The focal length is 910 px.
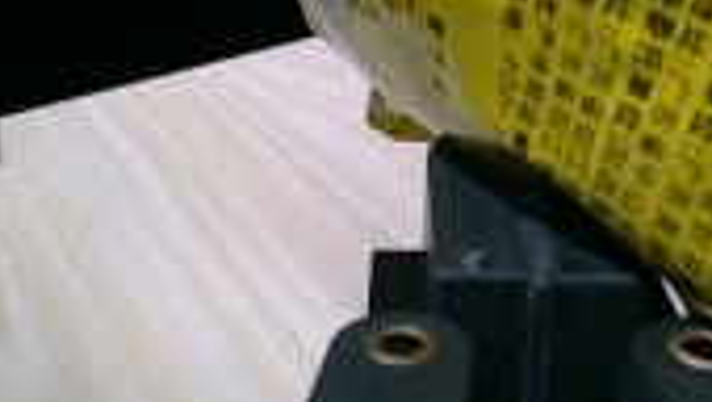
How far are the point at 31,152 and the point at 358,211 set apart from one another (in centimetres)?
14.2

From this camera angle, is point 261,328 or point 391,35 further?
point 261,328

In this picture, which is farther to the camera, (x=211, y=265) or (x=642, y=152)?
(x=211, y=265)

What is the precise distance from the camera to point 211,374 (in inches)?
10.88

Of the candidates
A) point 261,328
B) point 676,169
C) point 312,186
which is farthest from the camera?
point 312,186

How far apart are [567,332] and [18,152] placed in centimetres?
34.6

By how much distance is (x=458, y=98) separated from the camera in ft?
0.281

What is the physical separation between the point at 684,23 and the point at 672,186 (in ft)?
0.043

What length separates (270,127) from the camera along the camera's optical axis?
39.6cm

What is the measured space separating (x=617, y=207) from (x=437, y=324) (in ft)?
0.058

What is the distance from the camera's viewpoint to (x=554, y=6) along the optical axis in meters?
0.070

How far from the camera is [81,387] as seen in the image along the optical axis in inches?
10.75

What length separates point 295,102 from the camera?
41.4 centimetres

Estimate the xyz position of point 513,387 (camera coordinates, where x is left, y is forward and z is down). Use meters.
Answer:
(-0.013, 0.078, 0.016)

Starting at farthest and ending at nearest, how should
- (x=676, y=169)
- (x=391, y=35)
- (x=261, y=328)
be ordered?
(x=261, y=328) > (x=391, y=35) > (x=676, y=169)

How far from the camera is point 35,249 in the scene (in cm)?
33.0

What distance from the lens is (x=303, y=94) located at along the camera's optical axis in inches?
16.57

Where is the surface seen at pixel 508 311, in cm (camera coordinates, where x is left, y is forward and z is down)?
(-1.3, 7.6, 0.9)

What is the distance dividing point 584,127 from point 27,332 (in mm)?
256

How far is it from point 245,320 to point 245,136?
117 mm

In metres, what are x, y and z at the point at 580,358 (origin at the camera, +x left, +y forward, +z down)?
(-0.019, 0.076, 0.013)

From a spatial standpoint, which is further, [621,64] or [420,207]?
[420,207]

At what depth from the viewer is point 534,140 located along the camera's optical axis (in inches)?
3.09
